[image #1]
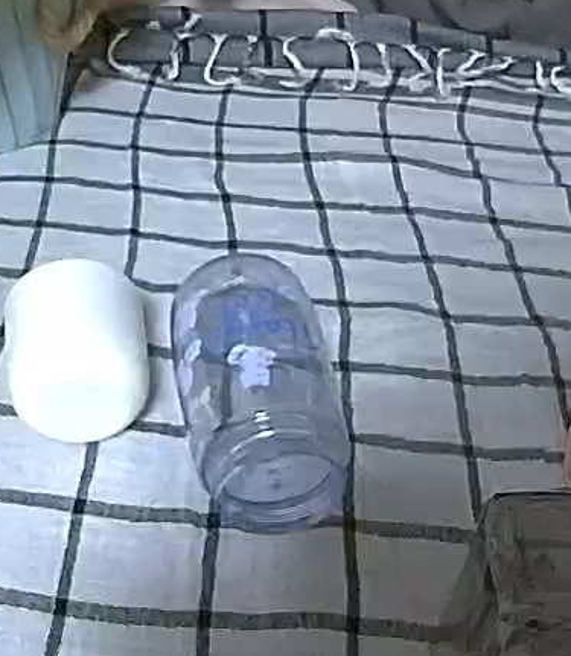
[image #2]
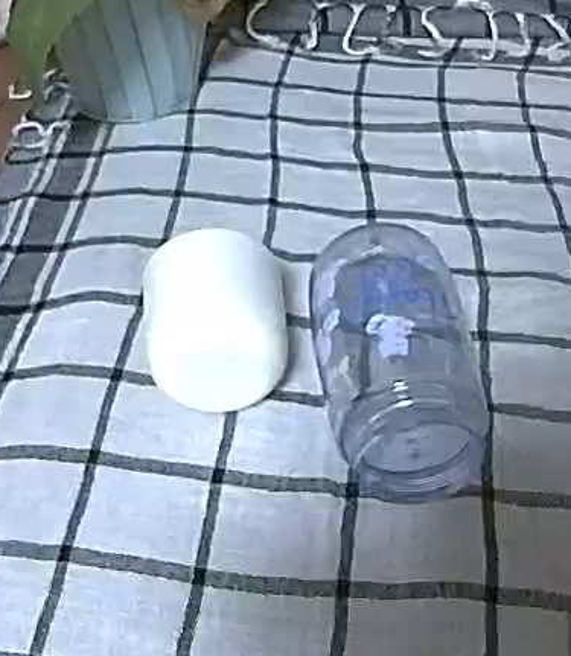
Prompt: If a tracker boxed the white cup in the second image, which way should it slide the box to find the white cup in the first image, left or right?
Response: left

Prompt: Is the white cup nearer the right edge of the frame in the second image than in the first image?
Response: yes

